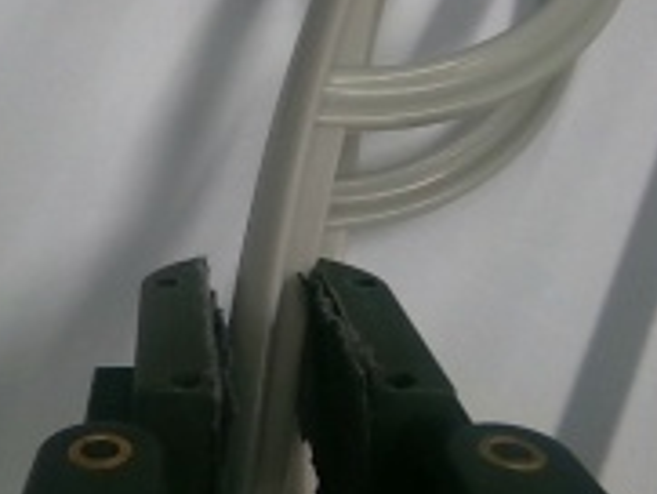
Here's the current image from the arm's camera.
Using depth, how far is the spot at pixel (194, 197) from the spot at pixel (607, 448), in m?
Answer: 0.090 m
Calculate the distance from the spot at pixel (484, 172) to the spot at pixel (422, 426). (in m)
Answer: 0.086 m
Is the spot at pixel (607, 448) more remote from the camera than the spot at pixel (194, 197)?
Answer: yes
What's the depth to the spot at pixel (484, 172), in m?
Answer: 0.155 m
